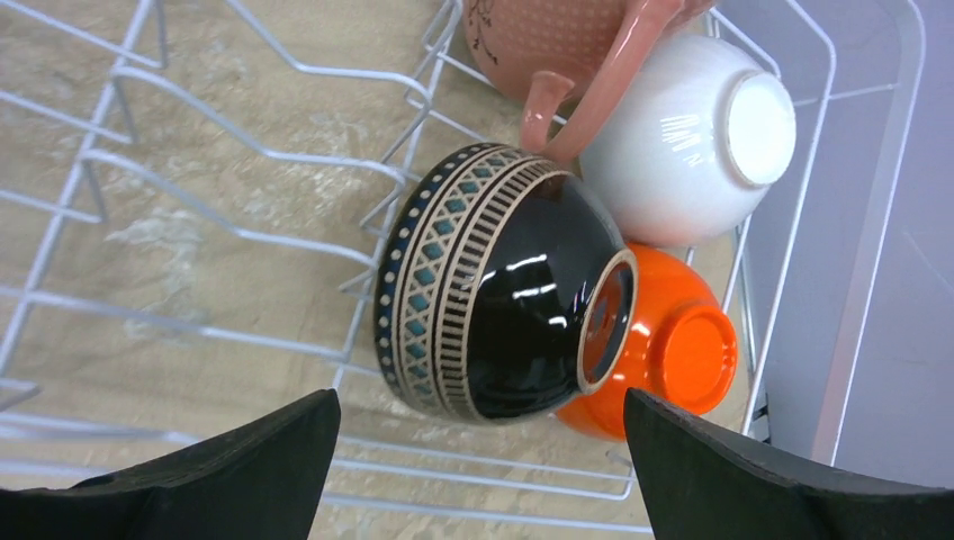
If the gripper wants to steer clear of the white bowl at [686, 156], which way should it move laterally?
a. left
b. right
a
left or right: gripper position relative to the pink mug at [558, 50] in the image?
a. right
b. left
b
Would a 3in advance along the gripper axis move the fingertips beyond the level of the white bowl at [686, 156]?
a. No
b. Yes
a
